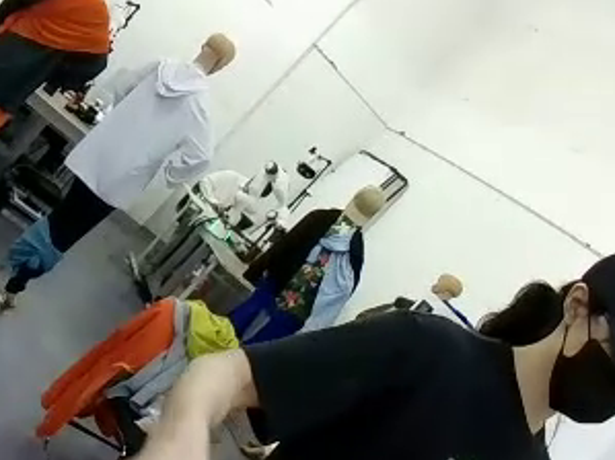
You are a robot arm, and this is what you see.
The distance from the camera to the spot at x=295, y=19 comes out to 19 feet.
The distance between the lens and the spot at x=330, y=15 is 19 feet.
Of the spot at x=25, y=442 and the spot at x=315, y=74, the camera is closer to the spot at x=25, y=442.
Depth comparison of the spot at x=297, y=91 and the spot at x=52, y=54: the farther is the spot at x=297, y=91.
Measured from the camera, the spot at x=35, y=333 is 11 feet away.
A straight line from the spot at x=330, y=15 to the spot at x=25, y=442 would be 14 feet long.
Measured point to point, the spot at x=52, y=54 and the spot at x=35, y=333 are 4 feet apart.
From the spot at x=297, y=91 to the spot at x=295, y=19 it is 2 feet.
